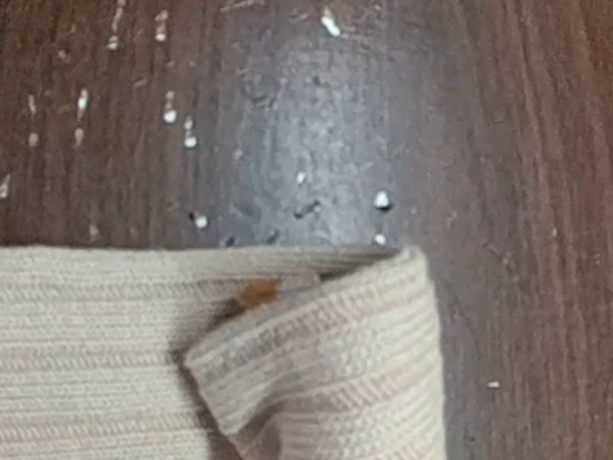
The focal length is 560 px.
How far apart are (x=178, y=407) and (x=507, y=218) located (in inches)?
3.35

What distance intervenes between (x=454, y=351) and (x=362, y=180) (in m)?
0.042

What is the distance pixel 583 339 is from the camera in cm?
13.1

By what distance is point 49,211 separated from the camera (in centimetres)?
9.1

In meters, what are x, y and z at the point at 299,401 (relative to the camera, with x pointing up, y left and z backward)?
(-0.025, 0.001, -0.079)

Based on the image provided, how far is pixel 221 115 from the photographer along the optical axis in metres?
0.104

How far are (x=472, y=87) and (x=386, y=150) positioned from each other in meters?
0.031

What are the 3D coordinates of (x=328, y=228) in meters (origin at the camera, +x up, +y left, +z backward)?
(0.000, -0.004, -0.109)

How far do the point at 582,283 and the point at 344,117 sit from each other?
76 millimetres

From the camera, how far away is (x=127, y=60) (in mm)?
99

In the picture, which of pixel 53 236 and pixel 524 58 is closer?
pixel 53 236

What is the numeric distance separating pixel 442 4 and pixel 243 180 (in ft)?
0.225

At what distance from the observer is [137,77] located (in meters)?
0.099

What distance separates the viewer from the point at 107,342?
0.278 feet

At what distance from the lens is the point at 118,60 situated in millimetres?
98

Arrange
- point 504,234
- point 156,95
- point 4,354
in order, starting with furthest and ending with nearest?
1. point 504,234
2. point 156,95
3. point 4,354

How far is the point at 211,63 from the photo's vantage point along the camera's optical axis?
0.105 meters

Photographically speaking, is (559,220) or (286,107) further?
(559,220)

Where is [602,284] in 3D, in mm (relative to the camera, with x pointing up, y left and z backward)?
(-14, -80, -136)

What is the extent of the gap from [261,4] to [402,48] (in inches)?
1.32

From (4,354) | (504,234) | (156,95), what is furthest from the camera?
(504,234)

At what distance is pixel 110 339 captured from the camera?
0.085m

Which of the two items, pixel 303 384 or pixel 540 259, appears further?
pixel 540 259
